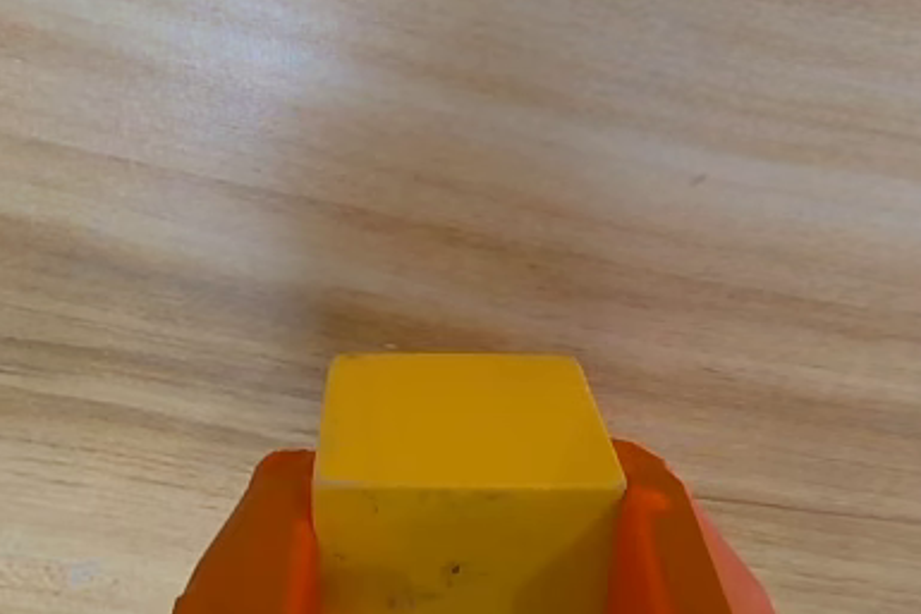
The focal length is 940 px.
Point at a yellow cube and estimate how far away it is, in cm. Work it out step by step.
Location: (467, 469)
Endpoints: (316, 530), (613, 530)
Size in pixels = 613 - 316 = 297 px
Physical size: about 3.9 cm
Distance = focal length * physical size / size in pixels = 940 * 3.9 / 297 = 12.3 cm
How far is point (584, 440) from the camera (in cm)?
12.9
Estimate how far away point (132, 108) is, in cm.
14.3
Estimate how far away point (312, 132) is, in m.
0.146
